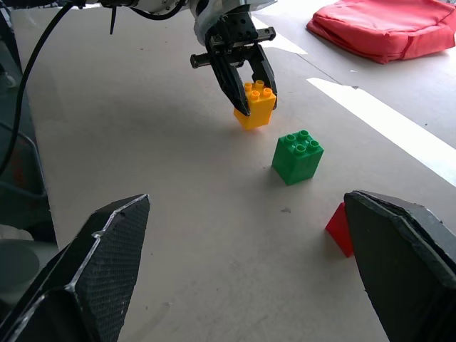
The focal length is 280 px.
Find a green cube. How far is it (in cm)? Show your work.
Position in the image: (298, 153)
Edges: (277, 171), (316, 141)
Size in pixels = sqrt((316 - 277)**2 + (171 - 141)**2) = 49 px
Real size ~ 4.7 cm
Distance from the camera = focal length * real size / size in pixels = 280 * 4.7 / 49 = 26.9 cm
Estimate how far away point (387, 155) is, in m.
0.31
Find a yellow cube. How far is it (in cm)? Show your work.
Position in the image: (261, 97)
Edges: (245, 129), (264, 86)
Size in pixels = sqrt((264 - 245)**2 + (129 - 86)**2) = 47 px
Real size ~ 5.1 cm
Distance from the camera = focal length * real size / size in pixels = 280 * 5.1 / 47 = 30.4 cm
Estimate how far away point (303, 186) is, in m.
0.27
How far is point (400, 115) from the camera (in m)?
0.36
